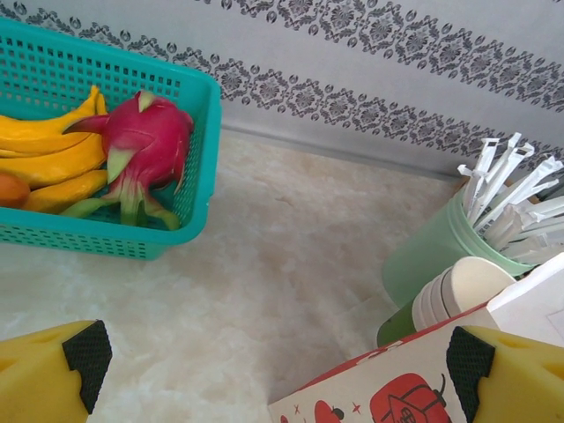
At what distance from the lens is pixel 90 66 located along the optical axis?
42.1 centimetres

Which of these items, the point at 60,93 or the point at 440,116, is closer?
the point at 60,93

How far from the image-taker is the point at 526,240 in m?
0.312

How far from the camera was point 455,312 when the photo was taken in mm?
289

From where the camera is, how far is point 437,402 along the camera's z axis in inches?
6.34

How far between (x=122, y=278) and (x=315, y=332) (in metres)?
0.222

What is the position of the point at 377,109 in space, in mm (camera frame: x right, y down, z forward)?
(170, -176, 581)

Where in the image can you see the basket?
[106, 238]

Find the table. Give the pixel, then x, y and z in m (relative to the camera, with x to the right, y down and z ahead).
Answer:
(282,264), at (0.008, 0.064, 0.441)

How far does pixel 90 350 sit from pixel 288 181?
1.504 ft

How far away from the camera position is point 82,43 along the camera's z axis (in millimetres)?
405

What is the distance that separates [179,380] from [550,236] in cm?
37.7

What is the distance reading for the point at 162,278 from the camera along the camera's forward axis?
381 mm

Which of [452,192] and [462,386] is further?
[452,192]

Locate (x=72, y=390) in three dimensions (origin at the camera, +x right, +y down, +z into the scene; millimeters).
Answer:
(-48, 41, 80)

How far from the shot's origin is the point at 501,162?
377mm

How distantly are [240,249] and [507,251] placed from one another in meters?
0.289

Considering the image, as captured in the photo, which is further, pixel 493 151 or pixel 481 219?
pixel 481 219

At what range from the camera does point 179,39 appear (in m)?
0.464
